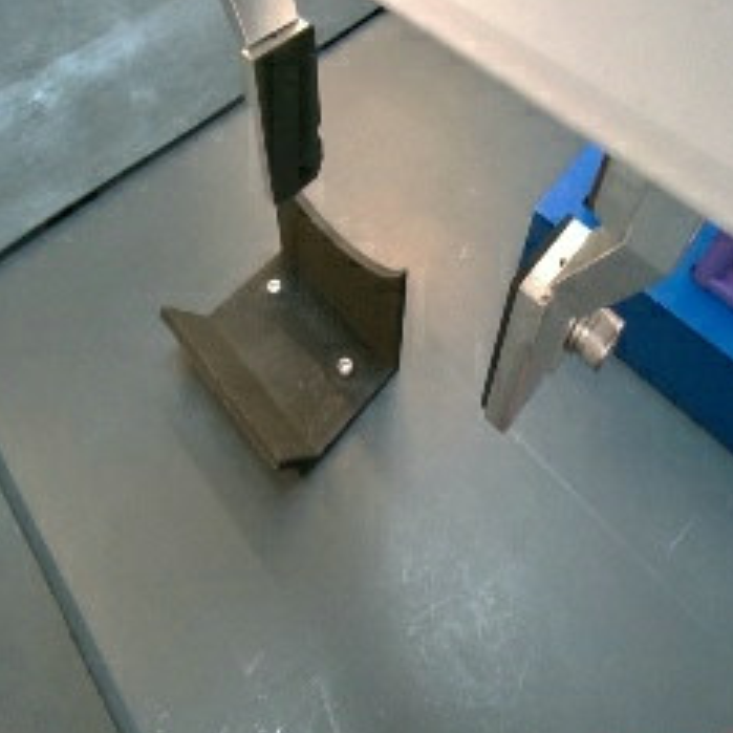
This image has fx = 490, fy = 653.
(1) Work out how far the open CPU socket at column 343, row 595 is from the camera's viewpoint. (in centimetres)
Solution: not in this picture
